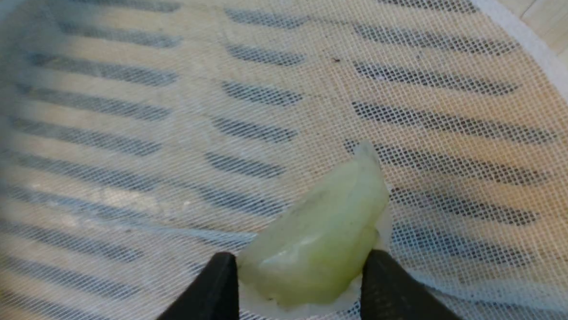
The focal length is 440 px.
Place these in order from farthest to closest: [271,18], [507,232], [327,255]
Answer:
1. [271,18]
2. [507,232]
3. [327,255]

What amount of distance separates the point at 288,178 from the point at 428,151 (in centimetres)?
5.0

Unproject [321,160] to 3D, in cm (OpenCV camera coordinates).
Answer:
(1.4, 0.0, 15.6)

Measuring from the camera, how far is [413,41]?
6.23 inches

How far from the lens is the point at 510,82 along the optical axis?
5.93 inches

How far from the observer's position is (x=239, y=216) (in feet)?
0.519

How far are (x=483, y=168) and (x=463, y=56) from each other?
0.040 meters

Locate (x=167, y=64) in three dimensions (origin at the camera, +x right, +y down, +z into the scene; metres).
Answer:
(-0.045, -0.037, 0.172)

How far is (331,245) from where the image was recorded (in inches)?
4.51

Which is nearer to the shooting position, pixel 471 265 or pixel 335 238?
pixel 335 238

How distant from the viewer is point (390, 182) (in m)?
0.151

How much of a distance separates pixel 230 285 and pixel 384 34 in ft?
0.351

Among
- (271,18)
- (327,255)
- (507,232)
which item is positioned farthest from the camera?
(271,18)

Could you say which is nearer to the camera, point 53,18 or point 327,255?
point 327,255

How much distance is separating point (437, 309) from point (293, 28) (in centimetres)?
11.6

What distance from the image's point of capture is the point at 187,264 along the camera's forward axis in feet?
0.518

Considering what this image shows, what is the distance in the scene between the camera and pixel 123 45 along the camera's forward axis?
17.6 centimetres

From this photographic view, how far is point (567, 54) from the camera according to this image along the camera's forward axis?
14.0 cm

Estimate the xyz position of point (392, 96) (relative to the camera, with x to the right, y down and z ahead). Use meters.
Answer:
(0.039, -0.022, 0.156)

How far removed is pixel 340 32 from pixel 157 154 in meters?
0.082

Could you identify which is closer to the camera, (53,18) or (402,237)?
(402,237)

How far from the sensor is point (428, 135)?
0.152 m
